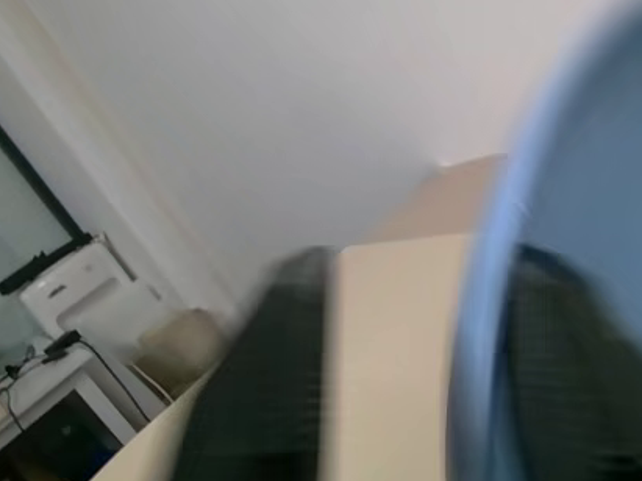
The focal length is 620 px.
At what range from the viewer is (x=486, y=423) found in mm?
76

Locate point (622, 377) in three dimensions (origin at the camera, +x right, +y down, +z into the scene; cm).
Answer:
(3.4, 1.5, 6.7)

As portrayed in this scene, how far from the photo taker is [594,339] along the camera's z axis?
7.1 centimetres

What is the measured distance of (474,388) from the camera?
77mm

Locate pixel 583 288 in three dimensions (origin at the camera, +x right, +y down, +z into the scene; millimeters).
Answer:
(35, 6, 79)

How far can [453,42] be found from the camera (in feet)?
2.499

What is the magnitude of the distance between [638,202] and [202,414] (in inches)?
4.10

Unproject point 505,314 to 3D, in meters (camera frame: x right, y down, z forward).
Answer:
(0.024, 0.010, 0.078)

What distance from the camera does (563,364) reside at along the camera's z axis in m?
0.069

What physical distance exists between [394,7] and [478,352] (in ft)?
2.535

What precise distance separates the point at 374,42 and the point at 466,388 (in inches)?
31.49

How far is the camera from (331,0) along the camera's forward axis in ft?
2.697

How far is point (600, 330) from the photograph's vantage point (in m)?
0.073

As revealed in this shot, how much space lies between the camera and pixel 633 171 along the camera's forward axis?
5.03 inches

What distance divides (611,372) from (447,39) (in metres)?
0.756

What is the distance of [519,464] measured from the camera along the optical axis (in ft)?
0.232
